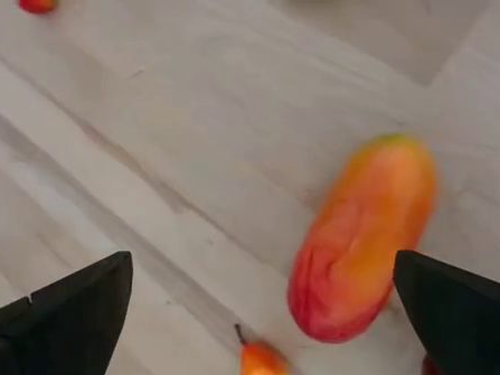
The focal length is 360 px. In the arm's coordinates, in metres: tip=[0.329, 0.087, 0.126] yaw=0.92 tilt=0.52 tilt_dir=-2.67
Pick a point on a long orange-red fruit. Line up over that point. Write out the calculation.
Long orange-red fruit: at (368, 224)
Where the gripper would land: (323, 222)
Offset right in the image ≈ 0.021 m
Offset up in the image ≈ 0.002 m
Image right, in the arm's axes = (cos(yaw), sin(yaw)) = (cos(0.92), sin(0.92)) = (0.606, 0.796)
Image up, in the arm's axes = (-sin(yaw), cos(yaw)) = (-0.796, 0.606)
Move = offset right × image right + offset up × image up = 0.021 × (0.606, 0.796) + 0.002 × (-0.796, 0.606) = (0.011, 0.018) m
Target = tip + move = (0.329, 0.087) + (0.011, 0.018) = (0.340, 0.105) m
Length of the move = √(0.011² + 0.018²) = 0.021 m
Lined up already (within 0.02 m)? 0.021 ≥ 0.02, so no
